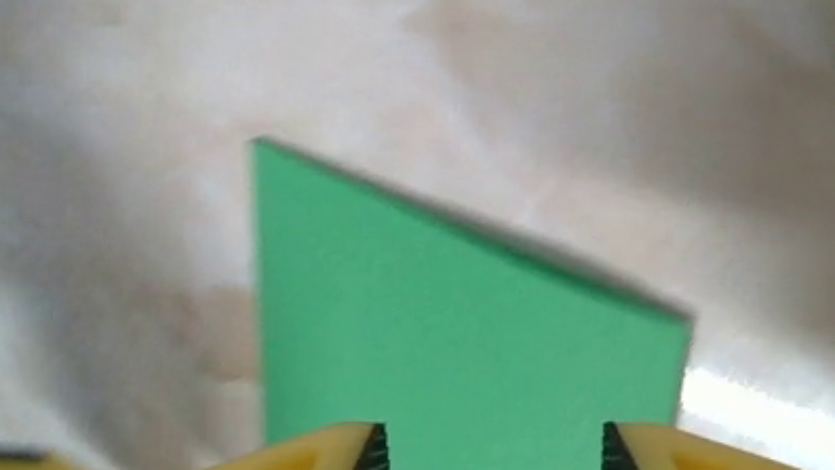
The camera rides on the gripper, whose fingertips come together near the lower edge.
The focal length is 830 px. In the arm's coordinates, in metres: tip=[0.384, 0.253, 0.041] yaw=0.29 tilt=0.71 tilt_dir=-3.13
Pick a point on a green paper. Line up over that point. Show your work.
Green paper: pixel (494, 359)
Spot straight below the gripper: (643, 347)
Error right in the image ~ -0.027 m
Error up in the image ~ -0.011 m
Image right, in the arm's axes = (cos(yaw), sin(yaw)) = (cos(0.29), sin(0.29)) = (0.958, 0.286)
Image up, in the arm's axes = (-sin(yaw), cos(yaw)) = (-0.286, 0.958)
Move = error right * image right + error up * image up = -0.027 * (0.958, 0.286) + (-0.011) * (-0.286, 0.958) = (-0.023, -0.018) m
New position = tip + move = (0.384, 0.253) + (-0.023, -0.018) = (0.361, 0.235) m
Length of the move = sqrt((-0.023)**2 + (-0.018)**2) = 0.029 m
Lined up before moving (within 0.02 m)? 0.029 >= 0.02, so no
